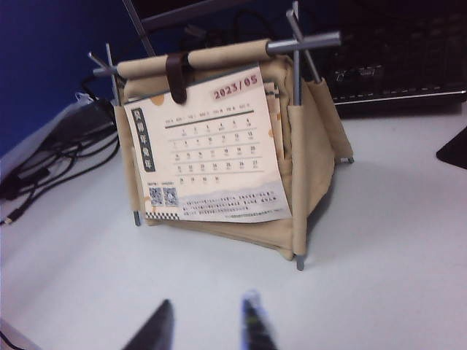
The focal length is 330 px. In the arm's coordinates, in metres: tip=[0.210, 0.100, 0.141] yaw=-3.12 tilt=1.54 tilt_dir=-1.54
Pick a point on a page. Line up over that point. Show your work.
Page: at (208, 156)
Where the gripper would land: below the picture
Offset right in the picture ≈ -0.032 m
Offset up in the picture ≈ 0.171 m
Picture right, in the arm's axes = (cos(yaw), sin(yaw)) = (cos(-3.12), sin(-3.12)) = (-1.000, -0.022)
Picture up, in the arm's axes = (-sin(yaw), cos(yaw)) = (0.022, -1.000)
Move = offset right · picture right + offset up · picture up = -0.032 · (-1.000, -0.022) + 0.171 · (0.022, -1.000) = (0.036, -0.170) m
Target = tip + move = (0.210, 0.100) + (0.036, -0.170) = (0.246, -0.070) m
Distance to move = √(0.036² + (-0.170)²) = 0.174 m
Lined up before the move (within 0.02 m)? 0.174 ≥ 0.02, so no
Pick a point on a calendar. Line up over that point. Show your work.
Calendar: at (227, 146)
Where the gripper would land: below the picture
Offset right in the picture ≈ -0.013 m
Offset up in the picture ≈ 0.164 m
Picture right, in the arm's axes = (cos(yaw), sin(yaw)) = (cos(-3.12), sin(-3.12)) = (-1.000, -0.022)
Picture up, in the arm's axes = (-sin(yaw), cos(yaw)) = (0.022, -1.000)
Move = offset right · picture right + offset up · picture up = -0.013 · (-1.000, -0.022) + 0.164 · (0.022, -1.000) = (0.017, -0.164) m
Target = tip + move = (0.210, 0.100) + (0.017, -0.164) = (0.227, -0.064) m
Distance to move = √(0.017² + (-0.164)²) = 0.165 m
Lined up before the move (within 0.02 m)? 0.165 ≥ 0.02, so no
